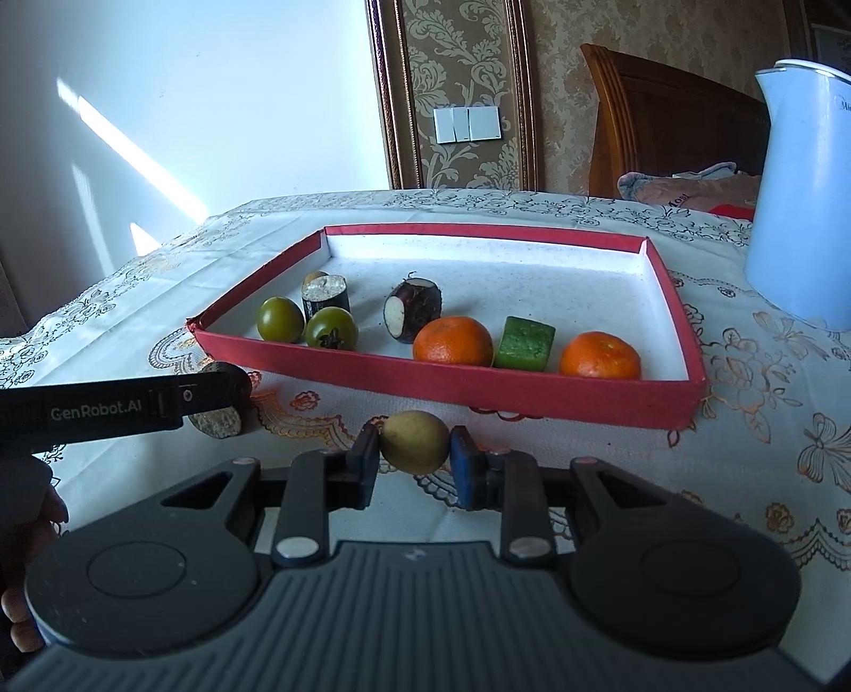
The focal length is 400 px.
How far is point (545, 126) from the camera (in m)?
0.994
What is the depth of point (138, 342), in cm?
31.7
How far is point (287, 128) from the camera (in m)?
0.838
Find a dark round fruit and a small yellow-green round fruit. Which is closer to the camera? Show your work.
Dark round fruit: at (332, 328), depth ~ 23.9 cm
Small yellow-green round fruit: at (415, 438), depth ~ 13.4 cm
Depths: 13.4 < 23.9
Closer to the camera: small yellow-green round fruit
